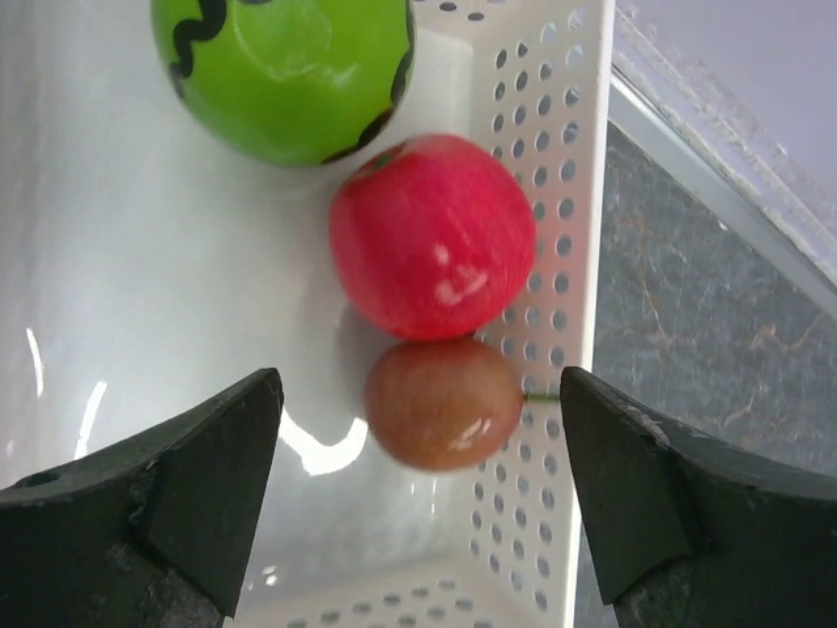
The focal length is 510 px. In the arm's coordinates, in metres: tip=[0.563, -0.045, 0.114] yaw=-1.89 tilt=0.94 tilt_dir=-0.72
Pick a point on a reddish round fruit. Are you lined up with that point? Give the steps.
Reddish round fruit: pixel (432, 229)
Going straight down, the gripper lands at: (322, 349)
Error right in the image: about 0.016 m
Error up in the image: about 0.046 m
Image right, in the arm's axes = (cos(yaw), sin(yaw)) = (cos(-1.89), sin(-1.89)) = (-0.314, -0.949)
Image up, in the arm's axes = (-sin(yaw), cos(yaw)) = (0.949, -0.314)
Move = error right * image right + error up * image up = 0.016 * (-0.314, -0.949) + 0.046 * (0.949, -0.314) = (0.039, -0.030) m
Target = tip + move = (0.563, -0.045) + (0.039, -0.030) = (0.602, -0.075) m
Length of the move = sqrt(0.039^2 + (-0.030)^2) = 0.049 m
Lined up (within 0.02 m)? 0.049 >= 0.02, so no
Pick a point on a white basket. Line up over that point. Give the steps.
White basket: pixel (166, 262)
Going straight down, the gripper lands at: (322, 349)
Error right in the image: about -0.063 m
Error up in the image: about 0.037 m
Image right, in the arm's axes = (cos(yaw), sin(yaw)) = (cos(-1.89), sin(-1.89)) = (-0.314, -0.949)
Image up, in the arm's axes = (-sin(yaw), cos(yaw)) = (0.949, -0.314)
Move = error right * image right + error up * image up = -0.063 * (-0.314, -0.949) + 0.037 * (0.949, -0.314) = (0.055, 0.048) m
Target = tip + move = (0.563, -0.045) + (0.055, 0.048) = (0.618, 0.003) m
Length of the move = sqrt(0.055^2 + 0.048^2) = 0.073 m
Lined up before moving (within 0.02 m)? 0.073 >= 0.02, so no
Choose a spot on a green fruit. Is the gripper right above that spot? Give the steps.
Green fruit: pixel (297, 81)
Going straight down, the gripper lands at: (322, 349)
Error right in the image: about -0.032 m
Error up in the image: about 0.083 m
Image right, in the arm's axes = (cos(yaw), sin(yaw)) = (cos(-1.89), sin(-1.89)) = (-0.314, -0.949)
Image up, in the arm's axes = (-sin(yaw), cos(yaw)) = (0.949, -0.314)
Move = error right * image right + error up * image up = -0.032 * (-0.314, -0.949) + 0.083 * (0.949, -0.314) = (0.089, 0.004) m
Target = tip + move = (0.563, -0.045) + (0.089, 0.004) = (0.652, -0.041) m
Length of the move = sqrt(0.089^2 + 0.004^2) = 0.089 m
Lined up (within 0.02 m)? 0.089 >= 0.02, so no
